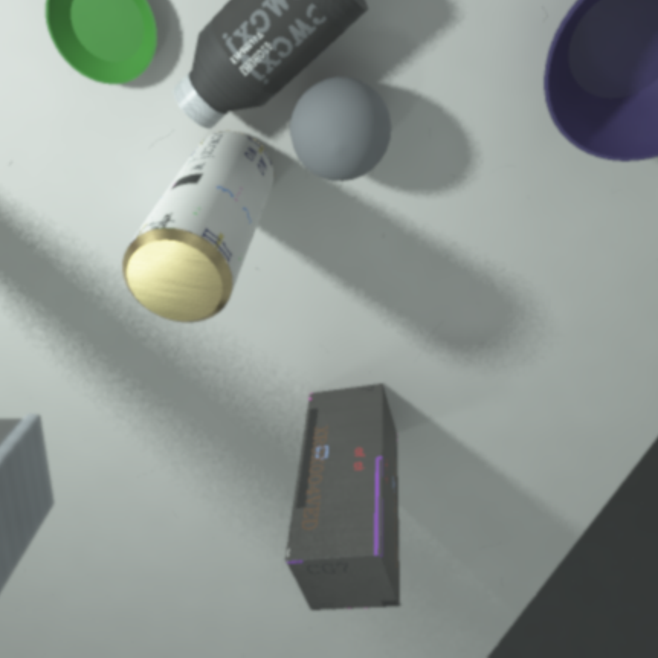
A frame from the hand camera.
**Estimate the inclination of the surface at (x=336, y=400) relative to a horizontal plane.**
90°

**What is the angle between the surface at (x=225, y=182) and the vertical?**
0°

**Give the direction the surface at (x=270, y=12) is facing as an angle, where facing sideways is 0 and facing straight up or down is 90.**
73°

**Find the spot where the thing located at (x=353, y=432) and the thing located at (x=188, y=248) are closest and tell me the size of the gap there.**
6.8 inches

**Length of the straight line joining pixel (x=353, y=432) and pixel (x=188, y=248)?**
9.1 inches

